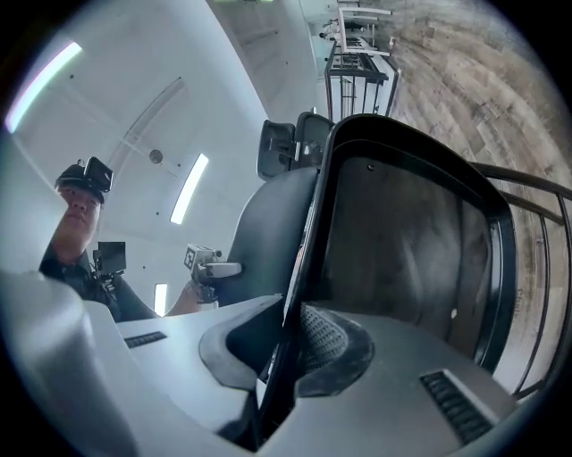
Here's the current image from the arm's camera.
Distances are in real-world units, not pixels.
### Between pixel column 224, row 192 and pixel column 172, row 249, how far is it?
1858 mm

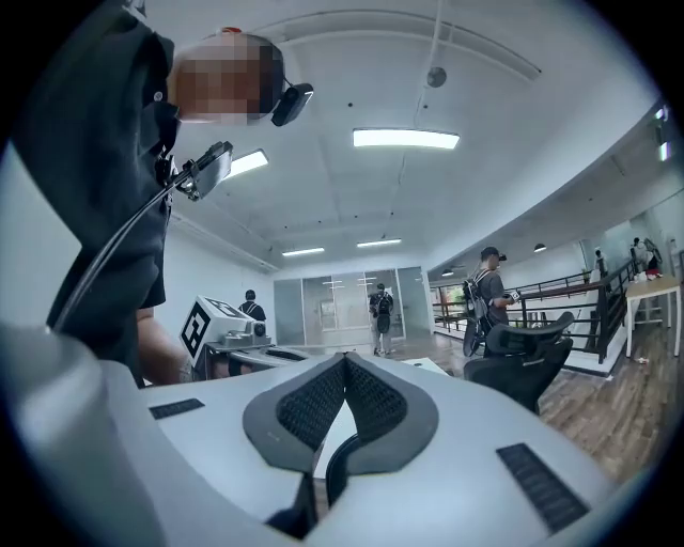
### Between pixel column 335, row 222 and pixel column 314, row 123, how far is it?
2664 mm

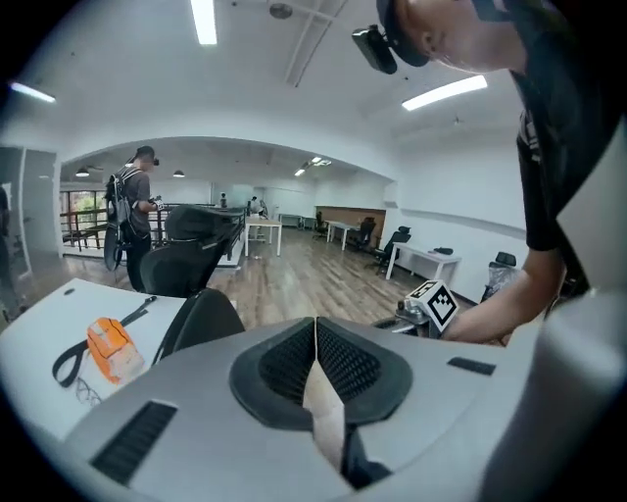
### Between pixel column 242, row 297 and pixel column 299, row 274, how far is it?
1149 mm

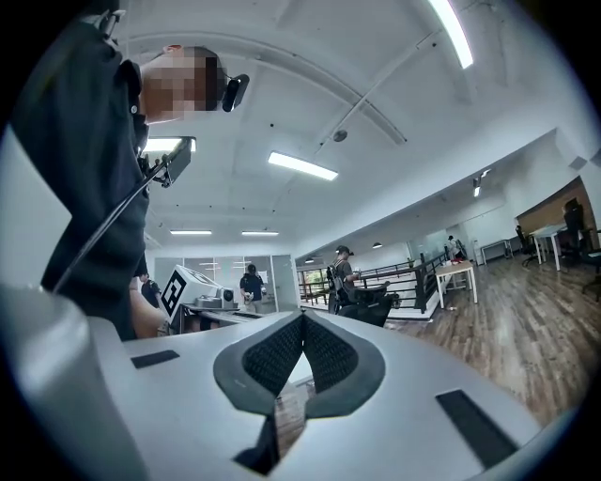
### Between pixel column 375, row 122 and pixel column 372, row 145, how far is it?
685 mm

